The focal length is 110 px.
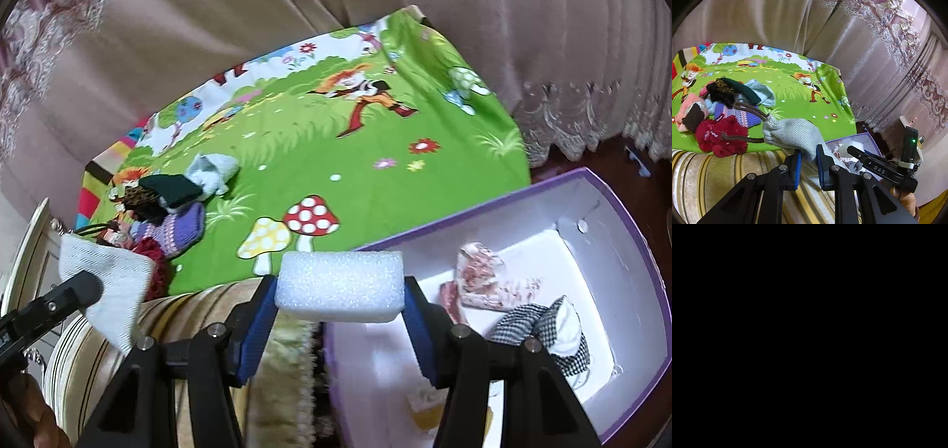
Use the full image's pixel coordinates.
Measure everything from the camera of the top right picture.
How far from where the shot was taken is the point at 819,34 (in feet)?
1.69

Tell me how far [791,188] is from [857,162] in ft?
0.64

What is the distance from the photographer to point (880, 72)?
0.73m

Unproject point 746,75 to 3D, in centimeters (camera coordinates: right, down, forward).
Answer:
(-25.8, -18.4, 36.7)

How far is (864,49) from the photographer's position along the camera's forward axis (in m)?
0.56

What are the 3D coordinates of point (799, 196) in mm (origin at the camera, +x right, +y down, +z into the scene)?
(-12, 115, 127)

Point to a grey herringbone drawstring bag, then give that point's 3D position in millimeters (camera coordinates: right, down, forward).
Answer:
(792, 132), at (-15, 14, 103)

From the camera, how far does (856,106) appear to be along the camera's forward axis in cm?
105.9

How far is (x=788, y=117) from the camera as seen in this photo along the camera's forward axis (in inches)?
12.56

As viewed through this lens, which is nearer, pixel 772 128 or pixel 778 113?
pixel 772 128

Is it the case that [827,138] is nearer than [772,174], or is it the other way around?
[772,174]

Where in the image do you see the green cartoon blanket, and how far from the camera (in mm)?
(792,89), 426 mm

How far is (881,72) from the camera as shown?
734 millimetres

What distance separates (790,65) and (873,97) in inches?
37.35

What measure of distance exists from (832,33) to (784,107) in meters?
0.57

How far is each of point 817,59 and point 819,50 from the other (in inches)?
3.06

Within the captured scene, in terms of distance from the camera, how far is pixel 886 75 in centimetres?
76.5

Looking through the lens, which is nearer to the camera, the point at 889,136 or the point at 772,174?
the point at 772,174

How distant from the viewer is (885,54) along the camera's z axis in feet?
1.90
